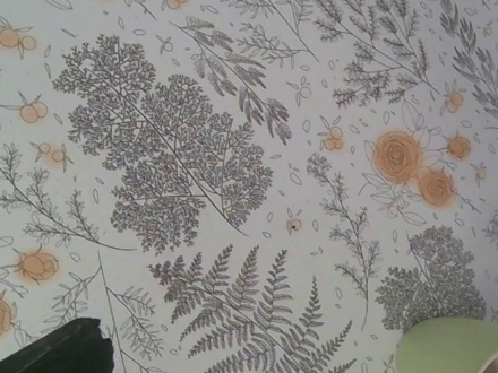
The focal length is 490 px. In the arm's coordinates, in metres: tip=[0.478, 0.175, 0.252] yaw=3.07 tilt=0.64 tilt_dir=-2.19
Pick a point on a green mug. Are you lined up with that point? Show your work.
Green mug: at (455, 372)
Spot straight below the gripper: (197, 255)
Gap right in the picture: about 0.138 m
Gap up in the picture: about -0.065 m
Picture right, in the arm's axes = (cos(yaw), sin(yaw)) = (cos(3.07), sin(3.07)) = (-0.997, 0.072)
Picture up, in the arm's axes = (-sin(yaw), cos(yaw)) = (-0.072, -0.997)
Move = gap right * picture right + gap up * picture up = 0.138 * (-0.997, 0.072) + (-0.065) * (-0.072, -0.997) = (-0.133, 0.075) m
New position = tip + move = (0.478, 0.175) + (-0.133, 0.075) = (0.345, 0.250) m
Length of the move = sqrt((-0.133)^2 + 0.075^2) = 0.153 m
Lined up (within 0.02 m)? 0.153 >= 0.02, so no
